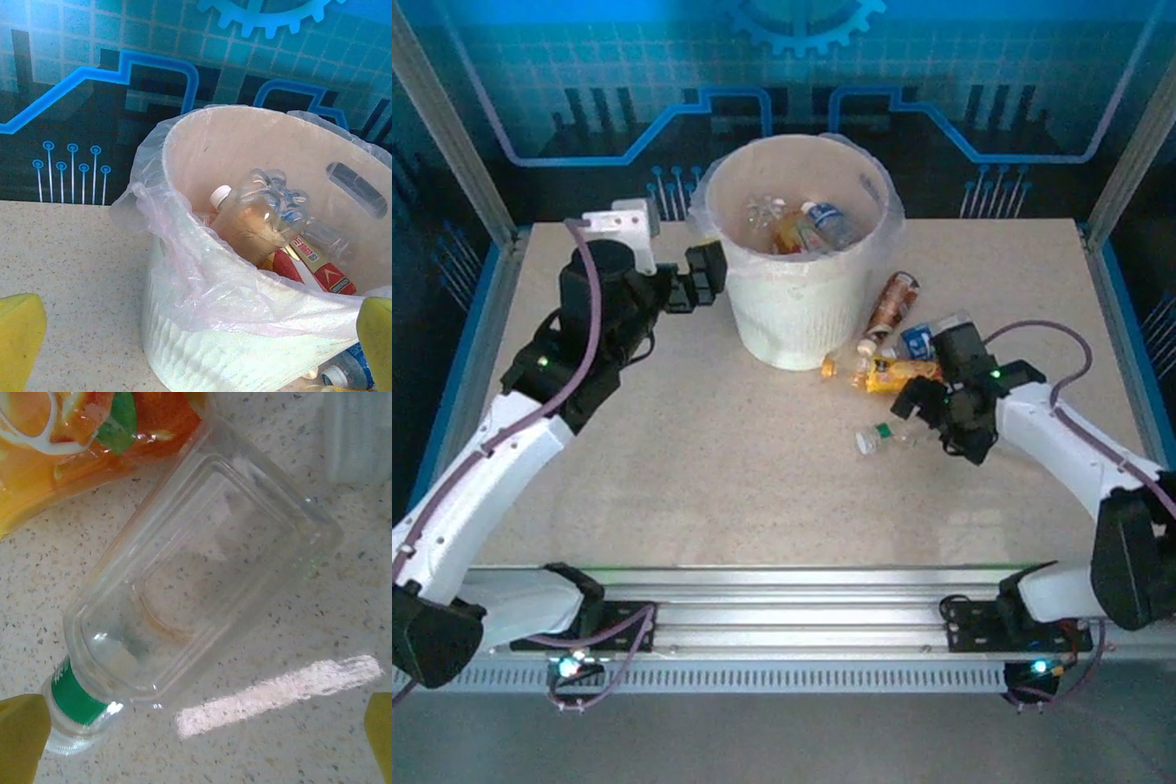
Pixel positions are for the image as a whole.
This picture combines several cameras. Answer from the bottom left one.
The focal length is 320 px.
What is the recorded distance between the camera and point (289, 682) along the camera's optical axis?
0.524 feet

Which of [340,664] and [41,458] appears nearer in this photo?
[41,458]

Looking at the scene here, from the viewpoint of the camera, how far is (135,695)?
0.119 m

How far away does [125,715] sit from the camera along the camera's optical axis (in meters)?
0.195

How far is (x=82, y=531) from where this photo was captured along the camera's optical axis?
17.4 centimetres

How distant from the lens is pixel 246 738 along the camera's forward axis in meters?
0.175

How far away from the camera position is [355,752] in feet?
0.519

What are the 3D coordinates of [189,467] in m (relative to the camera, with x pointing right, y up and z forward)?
(-0.002, 0.035, 0.094)

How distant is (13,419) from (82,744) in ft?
0.457

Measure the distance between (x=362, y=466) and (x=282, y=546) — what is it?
3.5 centimetres

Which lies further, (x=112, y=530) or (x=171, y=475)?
(x=112, y=530)

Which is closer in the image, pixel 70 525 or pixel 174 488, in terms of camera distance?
pixel 174 488

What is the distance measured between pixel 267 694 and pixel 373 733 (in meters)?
0.078

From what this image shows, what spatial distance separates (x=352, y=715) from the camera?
0.154 metres

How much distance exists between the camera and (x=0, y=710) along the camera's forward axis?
0.259 ft

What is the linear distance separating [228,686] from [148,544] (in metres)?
0.100

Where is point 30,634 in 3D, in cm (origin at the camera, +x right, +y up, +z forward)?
(-10.4, -3.0, 20.2)
